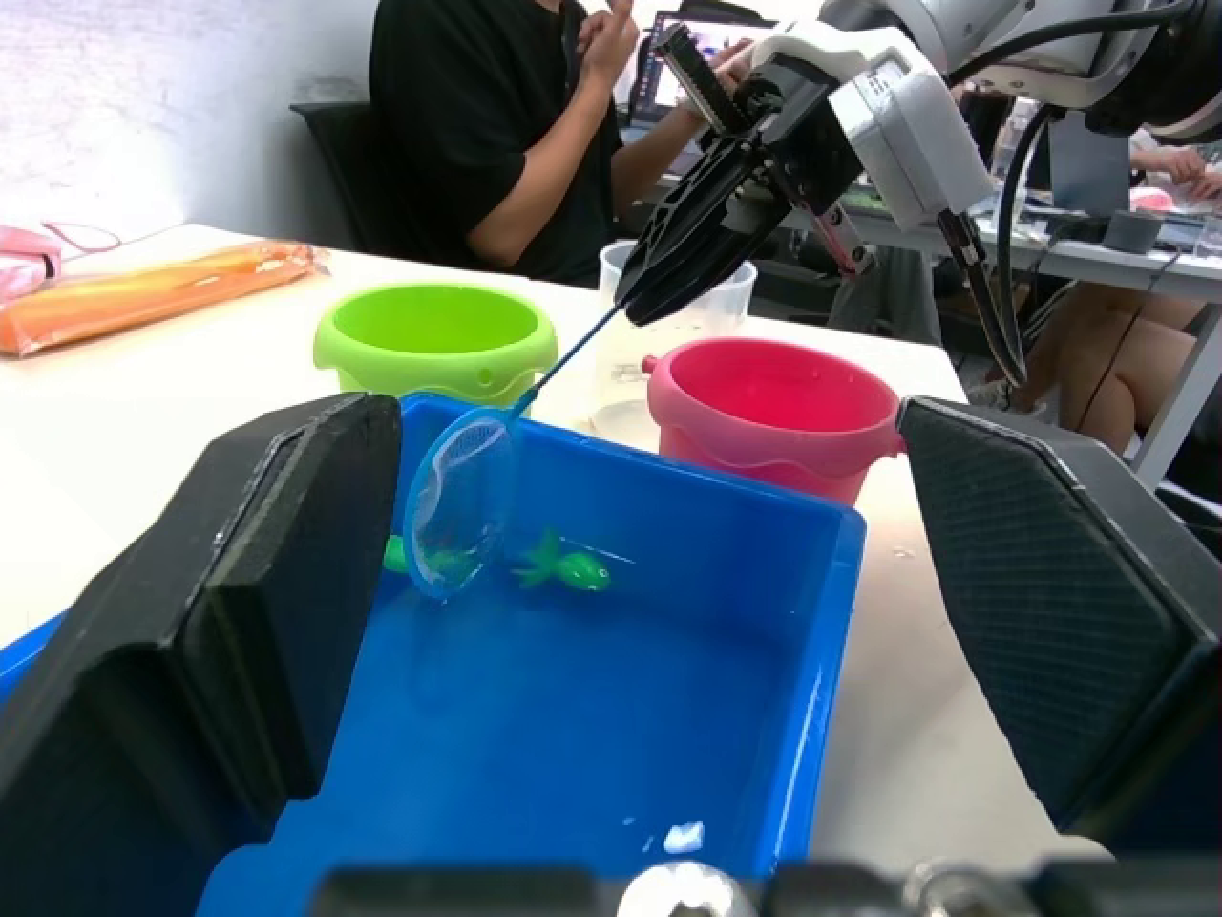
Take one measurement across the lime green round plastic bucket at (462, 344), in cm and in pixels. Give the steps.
True size ≈ 10.5 cm
Endpoints: (318, 330), (555, 353)
Size in the image = sqrt((555 - 318)^2 + (353 - 330)^2) = 238 px
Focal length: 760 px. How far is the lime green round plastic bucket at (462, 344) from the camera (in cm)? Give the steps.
Depth = focal length * true size / size in the image = 760 * 10.5 / 238 = 33.5 cm
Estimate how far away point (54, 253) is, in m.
0.615
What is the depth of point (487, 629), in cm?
29.9
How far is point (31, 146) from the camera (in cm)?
68.3
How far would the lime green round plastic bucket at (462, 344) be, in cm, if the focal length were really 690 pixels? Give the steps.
Depth = focal length * true size / size in the image = 690 * 10.5 / 238 = 30.4 cm
